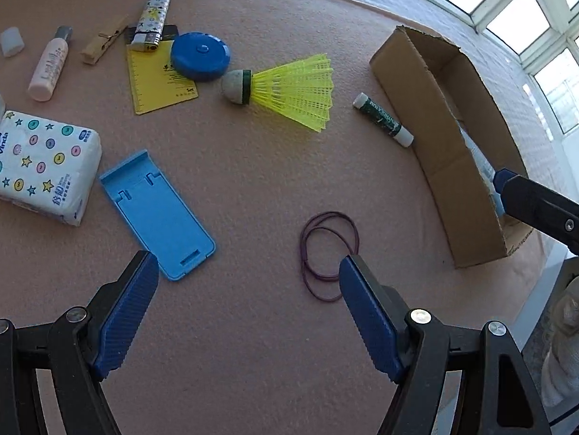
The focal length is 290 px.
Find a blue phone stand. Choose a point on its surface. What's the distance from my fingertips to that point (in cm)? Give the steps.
Where the fingertips would meet: at (248, 252), depth ~ 13.1 cm
Blue phone stand: at (157, 215), depth ~ 16.8 cm
Ahead = object depth - fingertip depth = 16.8 - 13.1 = 3.7 cm
Right of the fingertips ~ -5.4 cm
Down from the fingertips ~ -1.1 cm
Total distance = sqrt(ahead**2 + right**2 + down**2) = sqrt(3.7**2 + (-5.4)**2 + (-1.1)**2) = 6.6 cm
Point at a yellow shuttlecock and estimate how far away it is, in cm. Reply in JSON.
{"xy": [286, 89], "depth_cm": 20.0}
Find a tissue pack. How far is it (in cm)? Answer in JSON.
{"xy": [39, 165], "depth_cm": 13.3}
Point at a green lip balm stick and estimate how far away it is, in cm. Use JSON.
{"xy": [383, 119], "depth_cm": 25.6}
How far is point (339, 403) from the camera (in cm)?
15.1
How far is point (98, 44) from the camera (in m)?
0.20
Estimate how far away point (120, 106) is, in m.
0.19
